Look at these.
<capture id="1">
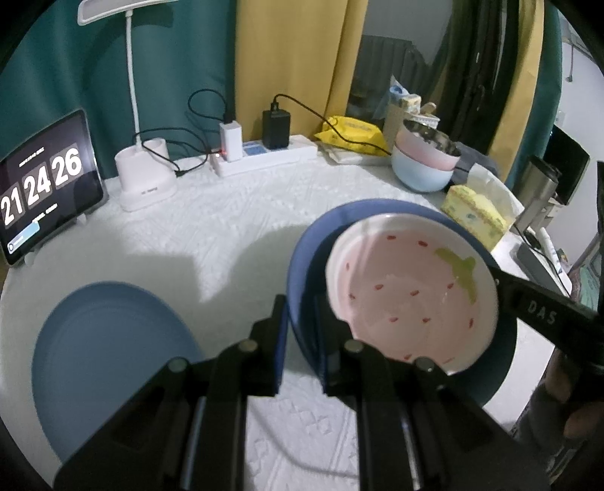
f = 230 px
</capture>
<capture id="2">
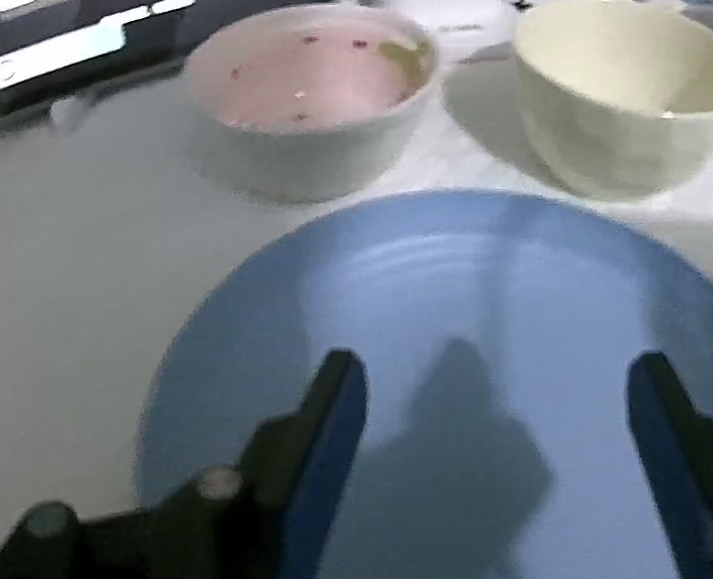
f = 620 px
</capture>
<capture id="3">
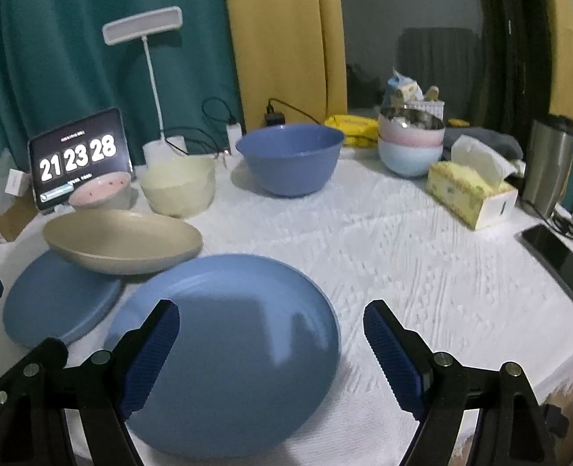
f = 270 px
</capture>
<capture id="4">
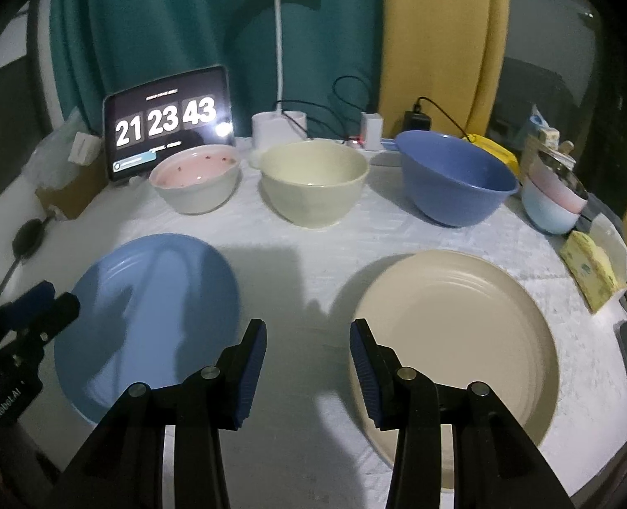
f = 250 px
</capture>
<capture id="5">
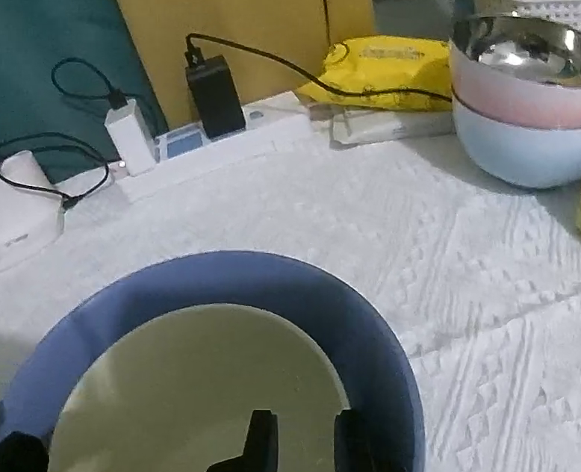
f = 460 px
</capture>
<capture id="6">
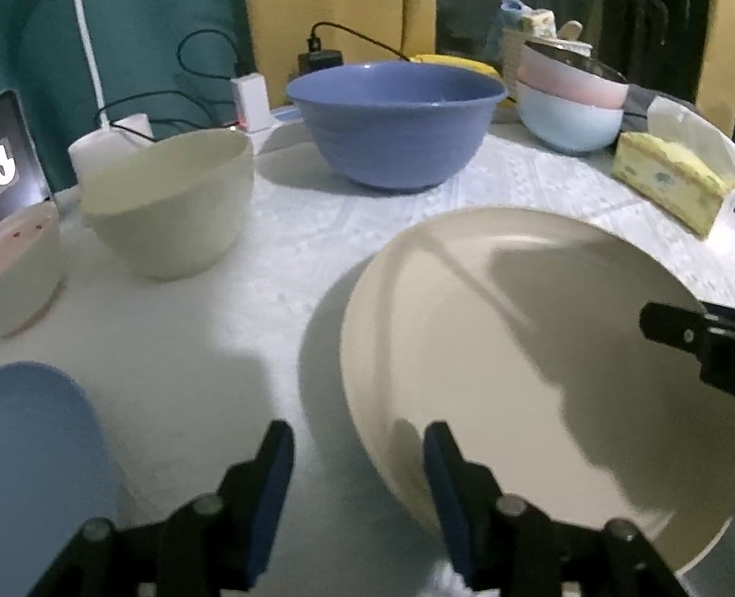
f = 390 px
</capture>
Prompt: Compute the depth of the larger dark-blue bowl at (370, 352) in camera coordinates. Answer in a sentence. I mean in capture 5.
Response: In camera coordinates, the larger dark-blue bowl at (370, 352) has a depth of 14.6 cm.

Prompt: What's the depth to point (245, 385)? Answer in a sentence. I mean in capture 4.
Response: The camera's distance to point (245, 385) comes out to 7.4 cm.

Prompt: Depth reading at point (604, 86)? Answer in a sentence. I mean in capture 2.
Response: The distance from the camera to point (604, 86) is 30.6 cm.

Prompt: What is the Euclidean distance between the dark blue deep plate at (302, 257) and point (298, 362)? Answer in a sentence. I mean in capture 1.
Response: The estimated distance from point (298, 362) to the dark blue deep plate at (302, 257) is 9.5 cm.

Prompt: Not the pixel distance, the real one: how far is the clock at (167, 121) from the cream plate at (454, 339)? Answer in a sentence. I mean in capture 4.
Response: Taking depth into account, the clock at (167, 121) and the cream plate at (454, 339) are 50.4 cm apart.

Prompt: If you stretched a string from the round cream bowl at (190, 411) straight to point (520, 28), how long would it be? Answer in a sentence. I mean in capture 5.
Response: Measured in 3D, the distance from the round cream bowl at (190, 411) to point (520, 28) is 32.6 cm.

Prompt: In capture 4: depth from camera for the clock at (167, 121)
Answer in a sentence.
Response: The camera's distance to the clock at (167, 121) comes out to 34.1 cm.

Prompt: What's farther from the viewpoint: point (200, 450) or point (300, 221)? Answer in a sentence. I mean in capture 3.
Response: From the camera's viewpoint, the farther of point (200, 450) and point (300, 221) is point (300, 221).

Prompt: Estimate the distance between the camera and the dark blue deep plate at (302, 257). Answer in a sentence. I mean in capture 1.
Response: The distance from the camera to the dark blue deep plate at (302, 257) is 14.2 cm.

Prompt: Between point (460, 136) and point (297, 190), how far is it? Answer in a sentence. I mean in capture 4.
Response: In the real scene, point (297, 190) and point (460, 136) are separated by 39.7 cm, point to point.

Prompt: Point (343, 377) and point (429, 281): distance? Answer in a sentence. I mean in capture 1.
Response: distance from point (343, 377) to point (429, 281) is roughly 13.6 cm

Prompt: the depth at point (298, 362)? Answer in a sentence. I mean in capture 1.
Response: As far as I can tell, point (298, 362) is 17.5 cm from the camera.

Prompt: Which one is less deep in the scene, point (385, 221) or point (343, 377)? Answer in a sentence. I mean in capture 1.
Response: For point (385, 221) versus point (343, 377), closer to the camera is point (343, 377).

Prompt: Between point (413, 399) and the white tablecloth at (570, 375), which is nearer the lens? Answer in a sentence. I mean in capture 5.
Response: In the comparison between the white tablecloth at (570, 375) and point (413, 399), the closer to the camera is point (413, 399).

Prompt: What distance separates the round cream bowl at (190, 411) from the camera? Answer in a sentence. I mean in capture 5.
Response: Seen from the camera, the round cream bowl at (190, 411) lies at a depth of 16.9 cm.

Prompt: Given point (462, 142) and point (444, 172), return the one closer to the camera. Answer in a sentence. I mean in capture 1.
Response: Between point (462, 142) and point (444, 172), the one that comes first in depth is point (444, 172).

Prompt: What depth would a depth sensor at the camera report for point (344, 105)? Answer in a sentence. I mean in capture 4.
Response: Along the camera's viewing axis, point (344, 105) is 41.4 cm out.

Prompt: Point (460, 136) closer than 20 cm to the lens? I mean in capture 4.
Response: No.

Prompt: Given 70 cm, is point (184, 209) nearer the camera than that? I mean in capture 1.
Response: Yes.

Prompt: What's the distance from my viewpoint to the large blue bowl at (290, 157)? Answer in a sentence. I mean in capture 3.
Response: The large blue bowl at (290, 157) appears at a camera distance of 32.9 cm.

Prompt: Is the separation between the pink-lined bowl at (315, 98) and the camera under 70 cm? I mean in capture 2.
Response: Yes.

